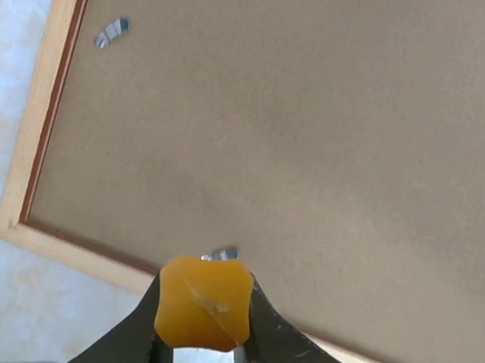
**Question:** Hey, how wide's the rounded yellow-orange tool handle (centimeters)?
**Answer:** 2.0 cm.

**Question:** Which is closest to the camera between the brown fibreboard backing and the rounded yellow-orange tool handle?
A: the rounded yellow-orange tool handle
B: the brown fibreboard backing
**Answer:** A

